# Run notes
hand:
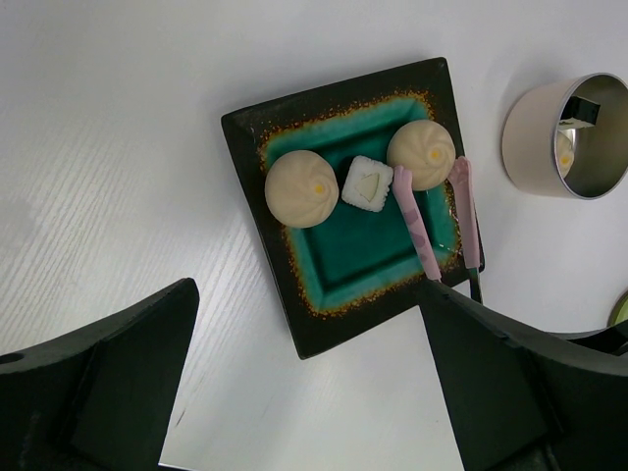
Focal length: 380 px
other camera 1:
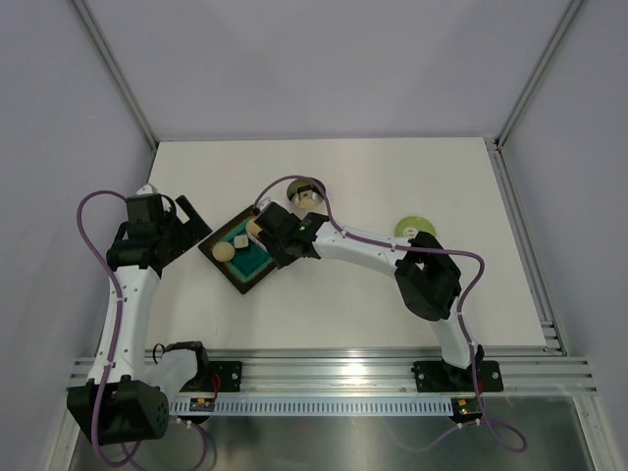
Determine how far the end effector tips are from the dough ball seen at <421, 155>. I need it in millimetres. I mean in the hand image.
206

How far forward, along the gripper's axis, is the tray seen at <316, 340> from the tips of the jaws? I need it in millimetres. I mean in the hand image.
63

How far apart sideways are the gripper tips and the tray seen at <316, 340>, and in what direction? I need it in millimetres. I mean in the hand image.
2 to the right

